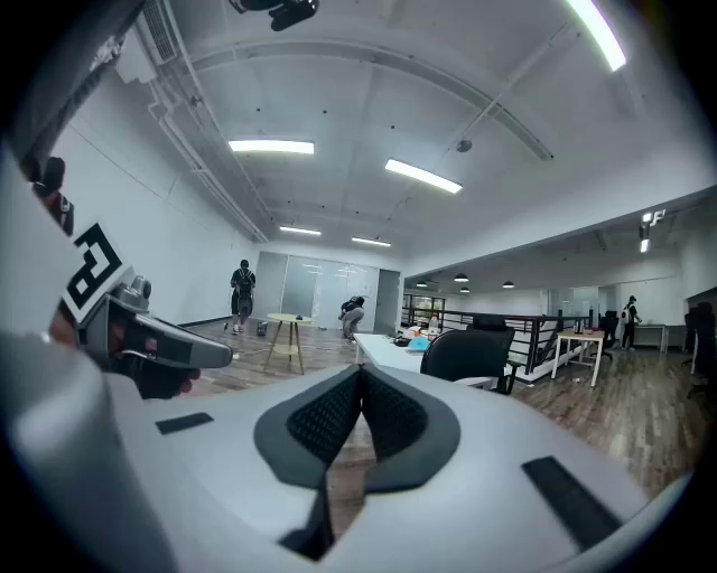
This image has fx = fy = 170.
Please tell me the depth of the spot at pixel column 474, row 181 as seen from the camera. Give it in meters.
2.883 meters, roughly.
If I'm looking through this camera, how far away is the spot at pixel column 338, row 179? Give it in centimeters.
369.0 centimeters.
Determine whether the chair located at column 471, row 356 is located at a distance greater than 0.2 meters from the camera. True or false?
True
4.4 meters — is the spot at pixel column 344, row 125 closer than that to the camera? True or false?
True
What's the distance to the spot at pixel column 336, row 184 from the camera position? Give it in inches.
The spot at pixel column 336, row 184 sits about 152.0 inches away.
